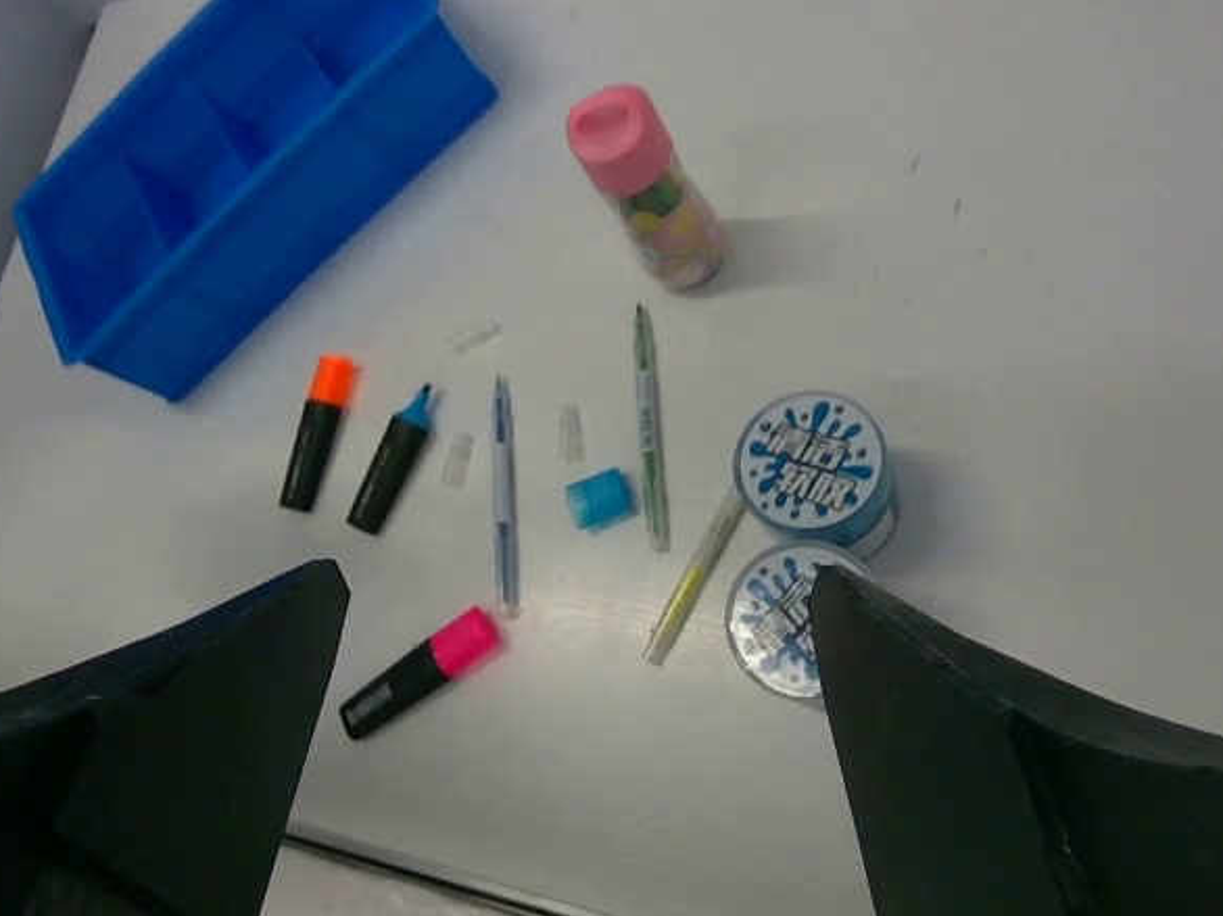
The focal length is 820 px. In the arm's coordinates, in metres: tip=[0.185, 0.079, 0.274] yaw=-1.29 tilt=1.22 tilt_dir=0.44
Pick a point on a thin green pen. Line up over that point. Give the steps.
Thin green pen: pixel (643, 345)
Where the gripper would land: (795, 666)
Offset right in the image ≈ -0.086 m
Offset up in the image ≈ 0.185 m
Image right, in the arm's axes = (cos(yaw), sin(yaw)) = (cos(-1.29), sin(-1.29)) = (0.277, -0.961)
Image up, in the arm's axes = (-sin(yaw), cos(yaw)) = (0.961, 0.277)
Move = offset right × image right + offset up × image up = -0.086 × (0.277, -0.961) + 0.185 × (0.961, 0.277) = (0.154, 0.134) m
Goal = tip + move = (0.185, 0.079) + (0.154, 0.134) = (0.339, 0.213) m
Distance to move = √(0.154² + 0.134²) = 0.204 m
Lined up before moving (within 0.02 m)? 0.204 ≥ 0.02, so no
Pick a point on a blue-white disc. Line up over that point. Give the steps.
Blue-white disc: pixel (769, 633)
Where the gripper would land: (795, 666)
Offset right in the image ≈ -0.010 m
Offset up in the image ≈ 0.013 m
Image right, in the arm's axes = (cos(yaw), sin(yaw)) = (cos(-1.29), sin(-1.29)) = (0.277, -0.961)
Image up, in the arm's axes = (-sin(yaw), cos(yaw)) = (0.961, 0.277)
Move = offset right × image right + offset up × image up = -0.010 × (0.277, -0.961) + 0.013 × (0.961, 0.277) = (0.010, 0.013) m
Goal = tip + move = (0.185, 0.079) + (0.010, 0.013) = (0.195, 0.092) m
Distance to move = √(0.010² + 0.013²) = 0.016 m
Lined up before moving (within 0.02 m)? 0.016 < 0.02, so yes
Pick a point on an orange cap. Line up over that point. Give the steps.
Orange cap: pixel (332, 382)
Where the gripper would land: (795, 666)
Offset right in the image ≈ -0.299 m
Offset up in the image ≈ 0.195 m
Image right, in the arm's axes = (cos(yaw), sin(yaw)) = (cos(-1.29), sin(-1.29)) = (0.277, -0.961)
Image up, in the arm's axes = (-sin(yaw), cos(yaw)) = (0.961, 0.277)
Move = offset right × image right + offset up × image up = -0.299 × (0.277, -0.961) + 0.195 × (0.961, 0.277) = (0.105, 0.341) m
Goal = tip + move = (0.185, 0.079) + (0.105, 0.341) = (0.290, 0.420) m
Distance to move = √(0.105² + 0.341²) = 0.357 m
Lined up before moving (within 0.02 m)? 0.357 ≥ 0.02, so no
